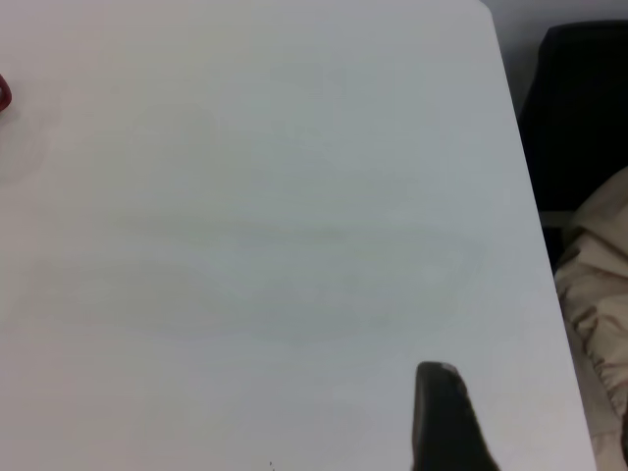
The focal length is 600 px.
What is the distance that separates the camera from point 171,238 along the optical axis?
20.60 inches

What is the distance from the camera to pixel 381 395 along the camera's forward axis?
18.56 inches

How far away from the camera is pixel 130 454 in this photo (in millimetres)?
434

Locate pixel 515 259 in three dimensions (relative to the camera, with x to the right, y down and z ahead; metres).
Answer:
(0.188, 0.017, 0.544)

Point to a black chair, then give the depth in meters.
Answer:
[579,98], 0.844 meters

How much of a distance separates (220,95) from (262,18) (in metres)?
0.123

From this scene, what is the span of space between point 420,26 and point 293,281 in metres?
0.358

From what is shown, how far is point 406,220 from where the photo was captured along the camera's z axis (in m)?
0.555

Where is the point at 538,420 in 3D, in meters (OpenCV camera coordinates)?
(0.180, 0.142, 0.473)

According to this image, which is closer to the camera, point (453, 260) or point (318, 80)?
point (453, 260)

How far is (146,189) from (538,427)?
1.267 feet

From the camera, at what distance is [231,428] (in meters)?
0.449

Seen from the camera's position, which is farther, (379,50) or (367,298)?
(379,50)

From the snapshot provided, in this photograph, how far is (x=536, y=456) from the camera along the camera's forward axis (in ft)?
1.506

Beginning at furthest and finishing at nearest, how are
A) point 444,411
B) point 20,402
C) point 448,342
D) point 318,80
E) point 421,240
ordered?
1. point 318,80
2. point 421,240
3. point 448,342
4. point 20,402
5. point 444,411

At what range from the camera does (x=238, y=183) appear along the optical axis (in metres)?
0.559

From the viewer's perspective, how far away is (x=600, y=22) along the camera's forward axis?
774 mm

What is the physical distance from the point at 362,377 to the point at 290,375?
2.25 inches
